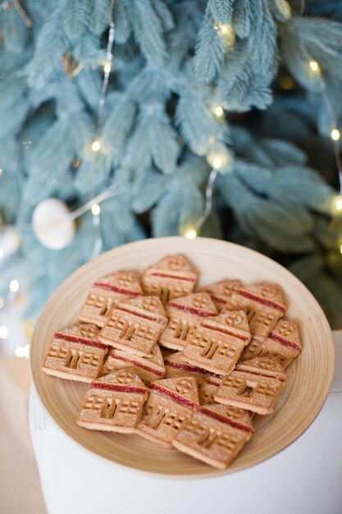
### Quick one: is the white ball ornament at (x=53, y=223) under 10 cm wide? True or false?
True.

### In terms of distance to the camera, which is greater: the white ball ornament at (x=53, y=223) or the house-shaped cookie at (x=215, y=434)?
The white ball ornament is farther.

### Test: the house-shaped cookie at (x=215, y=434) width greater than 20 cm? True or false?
False.

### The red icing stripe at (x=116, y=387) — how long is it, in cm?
Approximately 5.2 cm.

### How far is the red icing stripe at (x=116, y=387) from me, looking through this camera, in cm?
It's roughly 74.7 cm from the lens.

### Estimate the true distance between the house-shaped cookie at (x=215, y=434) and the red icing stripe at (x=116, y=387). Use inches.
3.9 in

